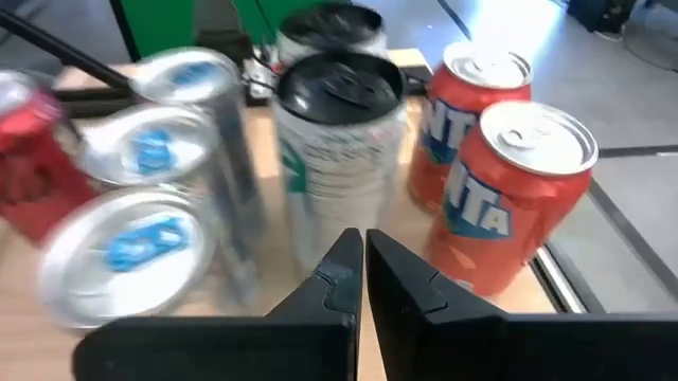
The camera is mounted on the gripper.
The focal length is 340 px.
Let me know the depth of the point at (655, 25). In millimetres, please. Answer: 2540 millimetres.
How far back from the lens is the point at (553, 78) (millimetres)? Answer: 2132 millimetres.
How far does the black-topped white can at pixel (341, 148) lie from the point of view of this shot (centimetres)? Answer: 12.7 centimetres.
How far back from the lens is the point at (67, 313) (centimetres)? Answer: 9.8 centimetres.
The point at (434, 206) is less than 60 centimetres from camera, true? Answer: Yes.
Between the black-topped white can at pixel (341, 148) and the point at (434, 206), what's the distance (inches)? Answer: 6.9 inches.
